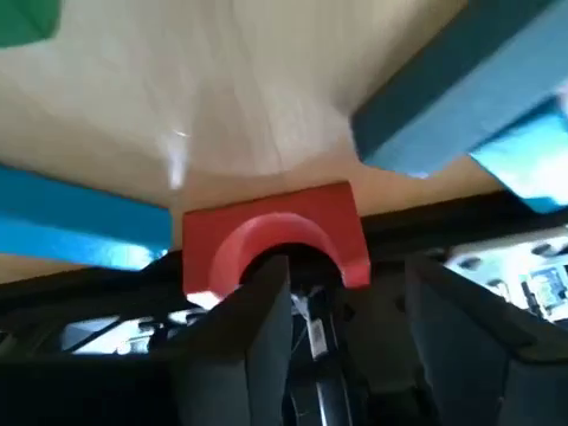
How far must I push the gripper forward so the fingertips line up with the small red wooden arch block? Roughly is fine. 4 cm
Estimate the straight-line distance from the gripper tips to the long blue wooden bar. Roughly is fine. 8 cm
